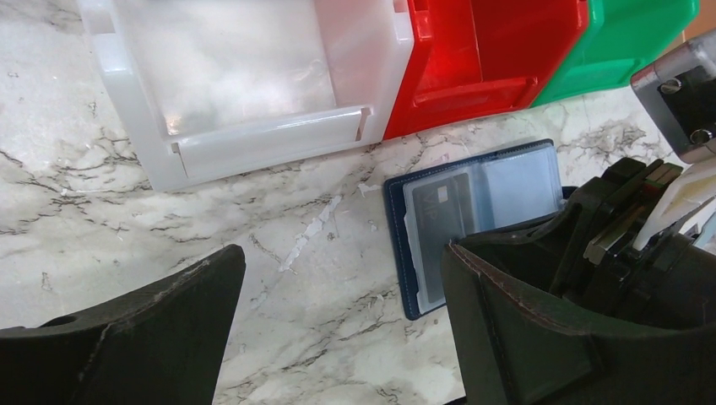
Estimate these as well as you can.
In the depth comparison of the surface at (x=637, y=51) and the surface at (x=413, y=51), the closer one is the surface at (x=413, y=51).
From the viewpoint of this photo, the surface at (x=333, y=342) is 24.2 centimeters away.
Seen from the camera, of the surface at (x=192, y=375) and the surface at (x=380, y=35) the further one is the surface at (x=380, y=35).
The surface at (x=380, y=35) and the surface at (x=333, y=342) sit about 18.6 centimeters from each other.
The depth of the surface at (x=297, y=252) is 22.7 centimeters.
